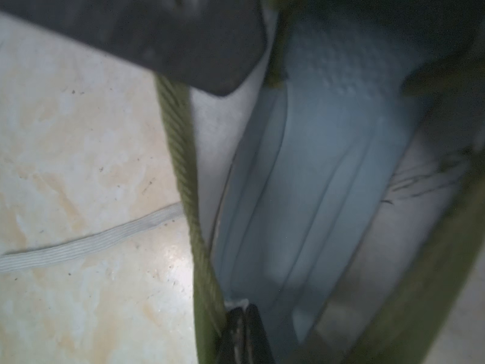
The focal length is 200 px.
Operator: please estimate depth for the spot at (91, 60)
Robot: about 15.7 centimetres
Operator: Range to the spot at (270, 321)?
Robot: about 11.8 centimetres
Operator: Compared with the spot at (50, 219), is the spot at (473, 268) closer to the camera? True or false?
Robot: true
Operator: Would you say the spot at (313, 259) or the spot at (138, 156) is farther from the camera?
Robot: the spot at (138, 156)
Operator: Give me the range from the camera to the spot at (152, 290).
Robot: about 13.7 centimetres
Operator: Determine the distance from the spot at (91, 60) to the spot at (138, 156).
Robot: about 7.9 centimetres
